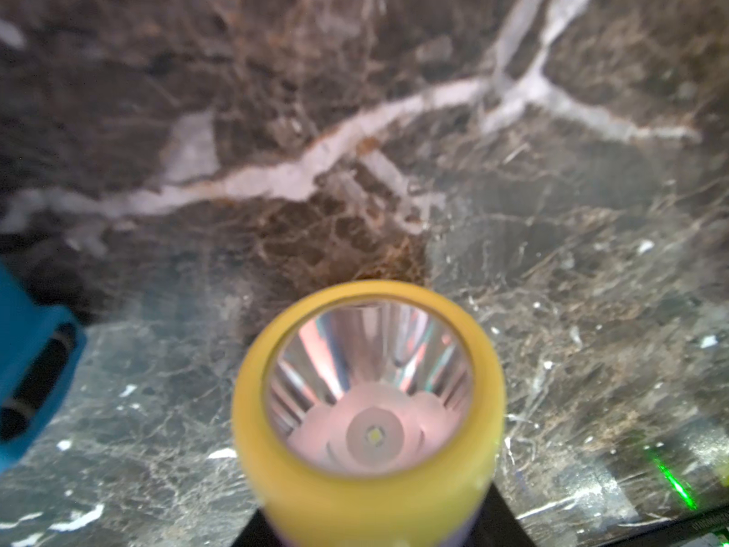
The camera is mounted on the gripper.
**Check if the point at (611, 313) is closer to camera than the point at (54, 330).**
nope

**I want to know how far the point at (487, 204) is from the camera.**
2.6 in

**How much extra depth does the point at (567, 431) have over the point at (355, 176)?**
2.8 in

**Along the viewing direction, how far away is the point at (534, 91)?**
2.2 in

